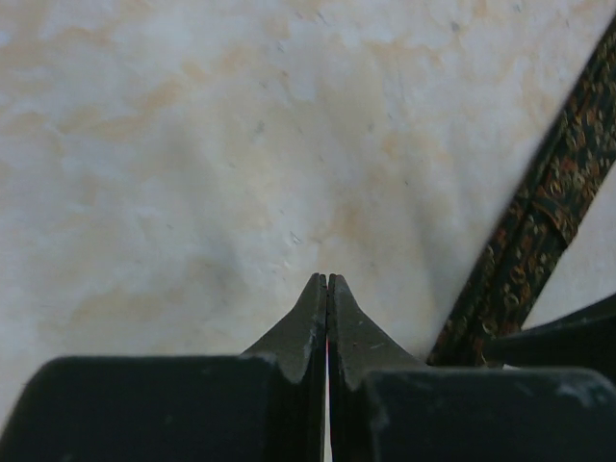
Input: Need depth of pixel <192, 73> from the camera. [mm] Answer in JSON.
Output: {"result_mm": 174}
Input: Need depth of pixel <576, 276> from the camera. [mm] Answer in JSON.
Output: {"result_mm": 296}
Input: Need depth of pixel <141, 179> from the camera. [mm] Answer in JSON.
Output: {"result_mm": 167}
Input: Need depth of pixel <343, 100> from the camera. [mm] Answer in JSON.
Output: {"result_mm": 205}
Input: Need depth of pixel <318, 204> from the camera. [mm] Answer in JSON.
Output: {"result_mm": 202}
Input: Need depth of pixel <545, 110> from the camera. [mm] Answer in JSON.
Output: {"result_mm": 273}
